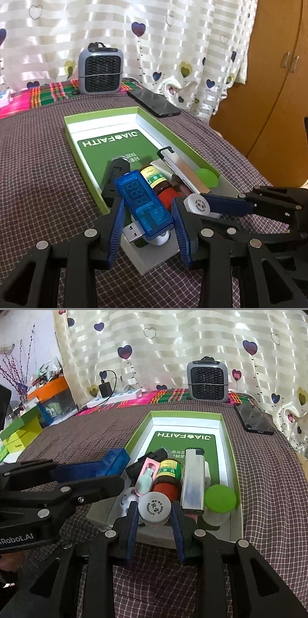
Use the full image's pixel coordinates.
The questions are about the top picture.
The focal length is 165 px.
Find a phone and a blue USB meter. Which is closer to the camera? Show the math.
Phone: at (154, 103), depth: about 40.1 cm
Blue USB meter: at (143, 200), depth: about 11.8 cm
Comparison: 11.8 < 40.1
Answer: blue USB meter
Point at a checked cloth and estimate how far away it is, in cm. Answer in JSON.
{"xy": [14, 180], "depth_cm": 16.9}
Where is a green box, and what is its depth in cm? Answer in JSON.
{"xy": [176, 137], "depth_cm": 25.0}
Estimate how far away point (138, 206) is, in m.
0.115
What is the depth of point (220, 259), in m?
0.056
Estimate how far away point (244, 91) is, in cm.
75.8
